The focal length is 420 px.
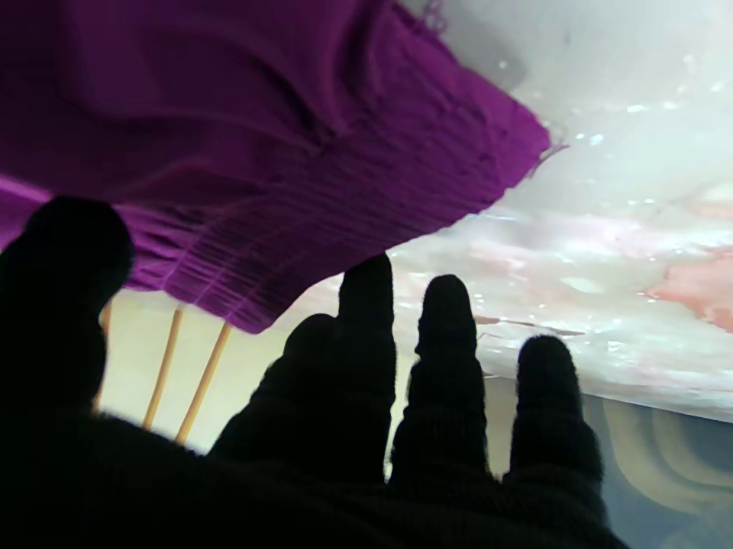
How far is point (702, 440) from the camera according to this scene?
1.452ft

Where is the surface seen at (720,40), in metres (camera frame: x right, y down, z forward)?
(0.061, -0.041, 0.077)

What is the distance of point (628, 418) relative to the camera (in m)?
0.450

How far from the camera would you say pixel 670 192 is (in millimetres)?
118

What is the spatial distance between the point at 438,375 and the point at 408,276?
8.8 centimetres

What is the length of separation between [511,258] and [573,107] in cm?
8.2

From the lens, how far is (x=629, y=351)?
26.9cm

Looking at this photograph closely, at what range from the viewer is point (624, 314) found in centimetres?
21.0

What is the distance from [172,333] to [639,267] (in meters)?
0.487

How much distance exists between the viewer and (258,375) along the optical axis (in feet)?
1.593

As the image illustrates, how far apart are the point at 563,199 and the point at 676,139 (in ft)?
0.105

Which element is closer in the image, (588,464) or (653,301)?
(588,464)

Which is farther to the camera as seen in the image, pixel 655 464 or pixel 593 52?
pixel 655 464

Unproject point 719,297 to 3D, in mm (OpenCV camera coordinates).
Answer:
(136, 9, 174)

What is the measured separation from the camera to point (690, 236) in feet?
0.448

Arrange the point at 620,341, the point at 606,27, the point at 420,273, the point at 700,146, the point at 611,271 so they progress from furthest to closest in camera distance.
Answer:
the point at 620,341, the point at 420,273, the point at 611,271, the point at 700,146, the point at 606,27

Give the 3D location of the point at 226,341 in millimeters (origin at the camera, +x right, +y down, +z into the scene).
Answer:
(-171, 82, 495)

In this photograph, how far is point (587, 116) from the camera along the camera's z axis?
3.82 inches

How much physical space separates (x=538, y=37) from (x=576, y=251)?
0.314ft

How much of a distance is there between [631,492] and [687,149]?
45.1cm

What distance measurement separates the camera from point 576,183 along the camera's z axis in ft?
0.394

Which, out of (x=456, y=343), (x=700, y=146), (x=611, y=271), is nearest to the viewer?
(x=700, y=146)

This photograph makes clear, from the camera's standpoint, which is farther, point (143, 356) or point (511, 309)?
point (143, 356)
